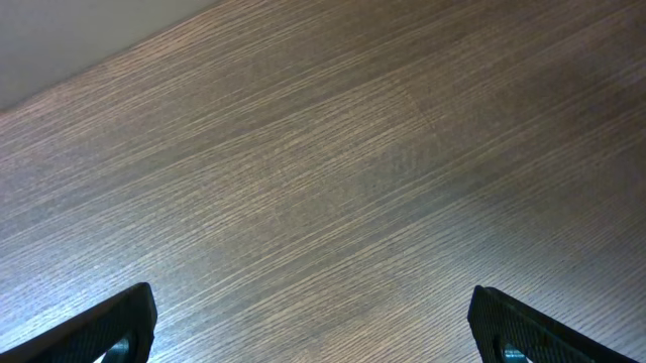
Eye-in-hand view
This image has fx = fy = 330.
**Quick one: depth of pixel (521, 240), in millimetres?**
245mm.

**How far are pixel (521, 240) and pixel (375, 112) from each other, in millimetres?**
148mm.

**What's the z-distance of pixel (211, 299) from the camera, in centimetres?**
23.9cm.

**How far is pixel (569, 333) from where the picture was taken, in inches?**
2.6in.

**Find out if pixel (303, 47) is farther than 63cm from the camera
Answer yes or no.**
No.

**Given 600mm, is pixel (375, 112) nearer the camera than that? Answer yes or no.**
Yes.

